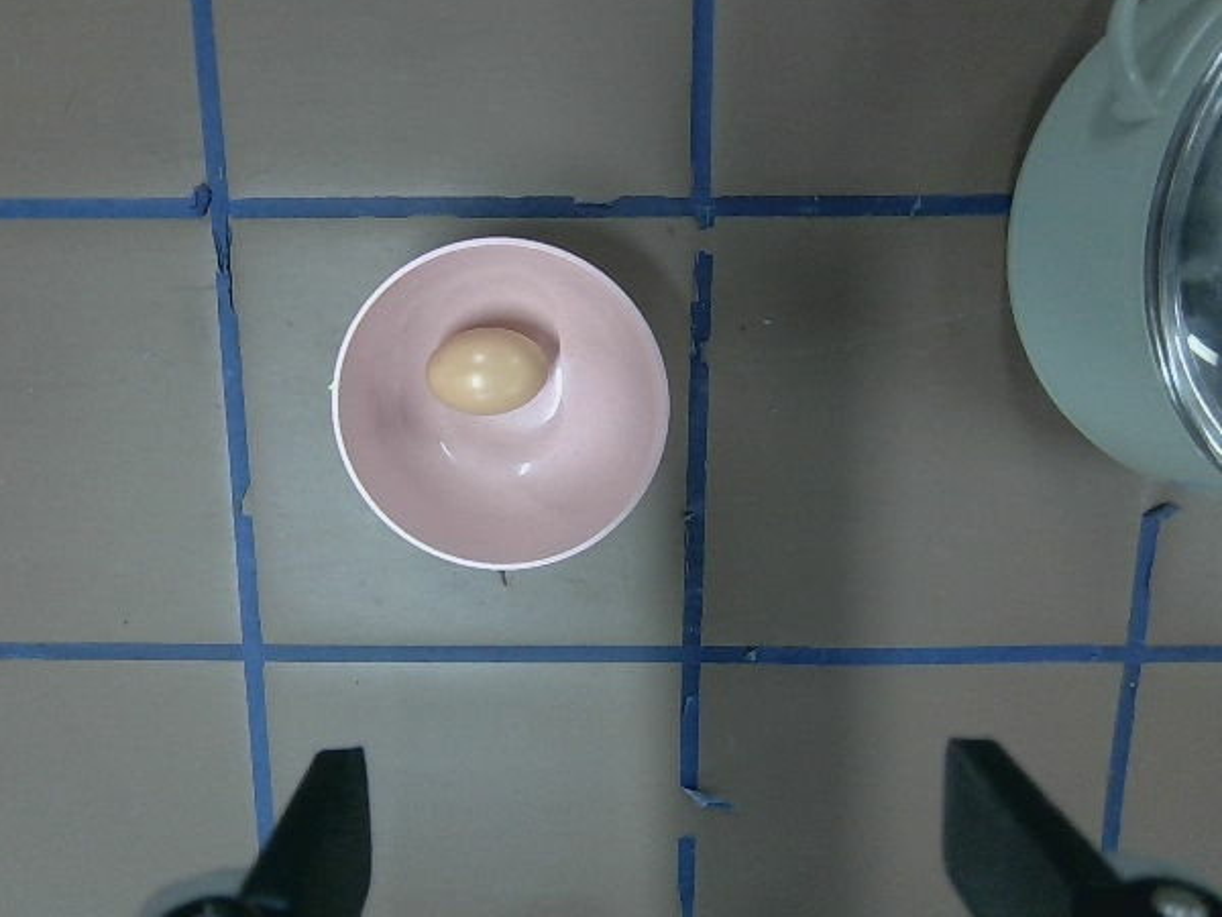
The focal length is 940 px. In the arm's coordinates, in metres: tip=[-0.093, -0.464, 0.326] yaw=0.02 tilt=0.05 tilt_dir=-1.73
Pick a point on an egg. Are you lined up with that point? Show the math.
Egg: at (485, 371)
Spot straight below the gripper: (611, 448)
Offset right in the picture ~ -0.058 m
Offset up in the picture ~ 0.039 m
Picture right, in the arm's axes = (cos(yaw), sin(yaw)) = (cos(0.02), sin(0.02)) = (1.000, 0.020)
Picture up, in the arm's axes = (-sin(yaw), cos(yaw)) = (-0.020, 1.000)
Move = offset right * picture right + offset up * picture up = -0.058 * (1.000, 0.020) + 0.039 * (-0.020, 1.000) = (-0.059, 0.038) m
Goal = tip + move = (-0.093, -0.464) + (-0.059, 0.038) = (-0.152, -0.426) m
Distance to move = sqrt((-0.059)**2 + 0.038**2) = 0.070 m
Lined up (within 0.02 m)? 0.070 >= 0.02, so no
